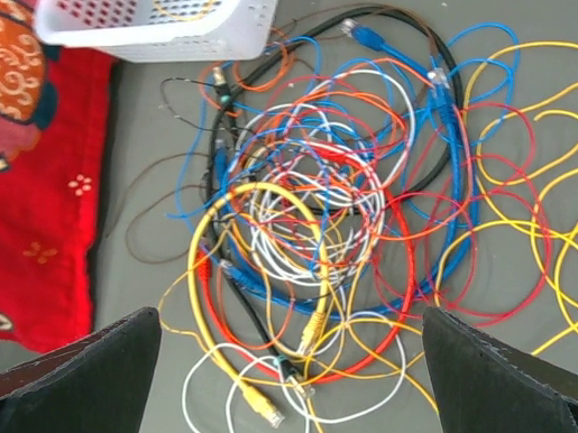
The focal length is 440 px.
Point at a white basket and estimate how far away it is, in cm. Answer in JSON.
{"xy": [113, 18], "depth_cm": 51.1}
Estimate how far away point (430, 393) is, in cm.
34.0
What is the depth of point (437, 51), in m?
0.380
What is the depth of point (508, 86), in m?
0.353
